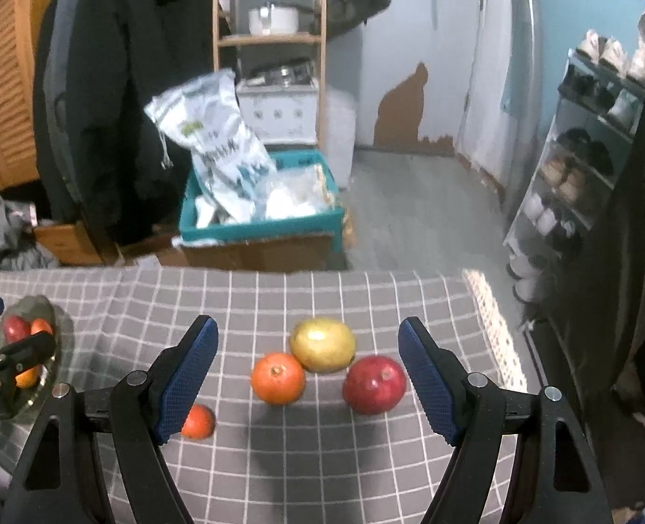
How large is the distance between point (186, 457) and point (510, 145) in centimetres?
178.8

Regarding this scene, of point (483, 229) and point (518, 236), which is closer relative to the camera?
point (518, 236)

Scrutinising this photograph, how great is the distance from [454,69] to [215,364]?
1.79m

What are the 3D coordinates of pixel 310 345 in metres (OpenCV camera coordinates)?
(-0.013, 0.093, 0.311)

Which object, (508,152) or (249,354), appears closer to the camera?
(249,354)

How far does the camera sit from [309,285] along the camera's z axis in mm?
415

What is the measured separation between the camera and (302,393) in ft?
1.08

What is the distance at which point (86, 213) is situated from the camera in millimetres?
537

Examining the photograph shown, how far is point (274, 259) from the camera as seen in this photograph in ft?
2.07

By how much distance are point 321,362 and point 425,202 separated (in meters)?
1.15

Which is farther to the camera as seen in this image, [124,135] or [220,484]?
[124,135]

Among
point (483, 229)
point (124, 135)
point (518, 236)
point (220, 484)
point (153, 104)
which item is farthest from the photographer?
point (483, 229)

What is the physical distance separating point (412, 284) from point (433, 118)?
4.969 feet

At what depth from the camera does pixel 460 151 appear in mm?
1638

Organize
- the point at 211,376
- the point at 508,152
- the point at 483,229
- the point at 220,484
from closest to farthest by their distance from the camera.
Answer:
the point at 220,484 → the point at 211,376 → the point at 483,229 → the point at 508,152

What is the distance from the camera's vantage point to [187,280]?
0.41m

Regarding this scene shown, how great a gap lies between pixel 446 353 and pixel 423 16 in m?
1.70

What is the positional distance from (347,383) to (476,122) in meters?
1.74

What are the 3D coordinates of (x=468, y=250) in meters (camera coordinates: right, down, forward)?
(0.588, -0.041, 1.060)

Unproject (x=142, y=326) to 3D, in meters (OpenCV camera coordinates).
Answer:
(-0.256, 0.096, 0.348)

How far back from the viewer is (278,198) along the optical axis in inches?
23.71

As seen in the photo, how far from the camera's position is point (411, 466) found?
0.26 metres

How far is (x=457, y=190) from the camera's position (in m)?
1.39
